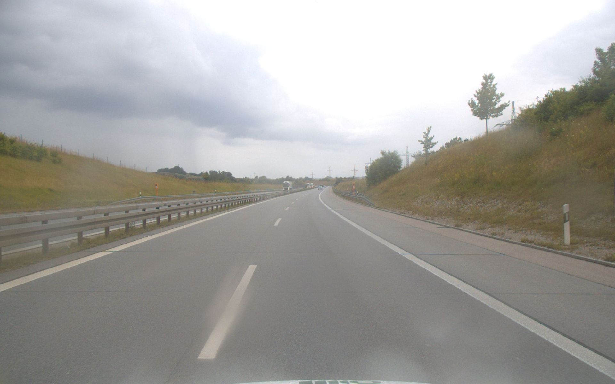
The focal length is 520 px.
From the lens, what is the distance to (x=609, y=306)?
7.03 m

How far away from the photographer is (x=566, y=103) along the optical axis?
34.3 meters

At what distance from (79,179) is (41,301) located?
6102 cm

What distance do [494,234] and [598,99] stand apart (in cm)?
1995

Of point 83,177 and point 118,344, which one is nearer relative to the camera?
point 118,344

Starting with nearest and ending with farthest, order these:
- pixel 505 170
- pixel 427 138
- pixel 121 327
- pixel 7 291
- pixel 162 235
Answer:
pixel 121 327 < pixel 7 291 < pixel 162 235 < pixel 505 170 < pixel 427 138

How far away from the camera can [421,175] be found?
2239 inches

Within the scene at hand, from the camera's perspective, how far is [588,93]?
108ft

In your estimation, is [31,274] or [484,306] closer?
[484,306]

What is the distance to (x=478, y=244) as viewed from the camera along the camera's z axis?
605 inches

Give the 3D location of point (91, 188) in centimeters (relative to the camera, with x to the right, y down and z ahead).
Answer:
(-2599, 0, 6068)

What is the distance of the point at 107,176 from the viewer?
74.7m

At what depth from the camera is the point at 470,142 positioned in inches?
2206

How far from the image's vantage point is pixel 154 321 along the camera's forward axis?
19.3 feet

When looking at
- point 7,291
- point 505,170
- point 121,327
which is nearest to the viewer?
point 121,327

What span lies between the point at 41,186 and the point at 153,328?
50.2 metres

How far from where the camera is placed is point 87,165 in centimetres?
7629

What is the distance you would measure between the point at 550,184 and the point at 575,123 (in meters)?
11.1

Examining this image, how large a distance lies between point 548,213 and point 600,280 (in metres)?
9.96

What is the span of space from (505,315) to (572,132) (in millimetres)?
25323

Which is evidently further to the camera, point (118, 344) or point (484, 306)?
point (484, 306)

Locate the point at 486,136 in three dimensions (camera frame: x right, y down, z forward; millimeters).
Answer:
(17013, -4869, 50589)

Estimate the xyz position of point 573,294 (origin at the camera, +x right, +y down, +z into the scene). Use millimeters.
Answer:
(3970, 1530, 7868)
